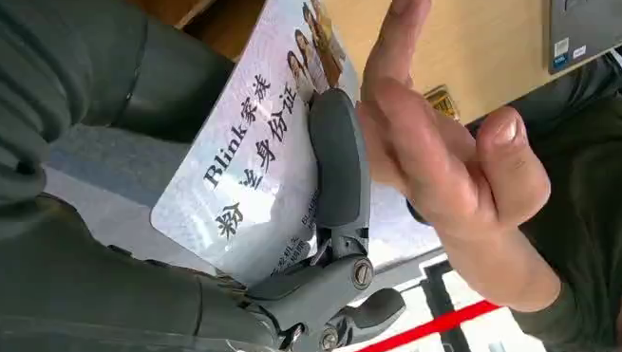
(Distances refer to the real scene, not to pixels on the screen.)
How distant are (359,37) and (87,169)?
157.5 centimetres

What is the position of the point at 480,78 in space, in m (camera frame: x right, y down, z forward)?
(0.209, -0.121, 0.501)

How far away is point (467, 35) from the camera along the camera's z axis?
438 millimetres

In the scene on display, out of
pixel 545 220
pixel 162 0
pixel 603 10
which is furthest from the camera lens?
pixel 545 220

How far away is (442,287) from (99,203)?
2634mm

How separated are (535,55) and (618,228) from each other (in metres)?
0.36

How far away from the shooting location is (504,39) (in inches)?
17.82

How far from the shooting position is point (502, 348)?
9.361 feet

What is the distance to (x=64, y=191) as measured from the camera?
68.92 inches

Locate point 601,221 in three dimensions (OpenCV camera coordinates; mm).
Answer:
(490, 76, 659)

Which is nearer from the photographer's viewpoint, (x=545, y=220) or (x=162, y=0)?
(x=162, y=0)

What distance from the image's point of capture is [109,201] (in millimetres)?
1877

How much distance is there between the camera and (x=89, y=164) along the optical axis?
165.8cm

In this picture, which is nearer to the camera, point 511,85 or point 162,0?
point 162,0

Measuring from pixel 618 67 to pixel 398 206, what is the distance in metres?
1.84

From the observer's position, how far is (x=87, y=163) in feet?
5.41

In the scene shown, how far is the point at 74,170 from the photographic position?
165.9 cm

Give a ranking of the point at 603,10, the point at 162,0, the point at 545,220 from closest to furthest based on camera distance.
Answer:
the point at 162,0 < the point at 603,10 < the point at 545,220

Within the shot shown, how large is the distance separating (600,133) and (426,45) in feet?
1.74

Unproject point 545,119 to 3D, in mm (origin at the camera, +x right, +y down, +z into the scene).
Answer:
(463, -113, 789)

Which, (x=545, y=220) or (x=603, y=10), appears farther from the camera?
(x=545, y=220)

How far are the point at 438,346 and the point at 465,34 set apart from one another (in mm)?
3272

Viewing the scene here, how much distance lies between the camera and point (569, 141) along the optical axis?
76.5 cm
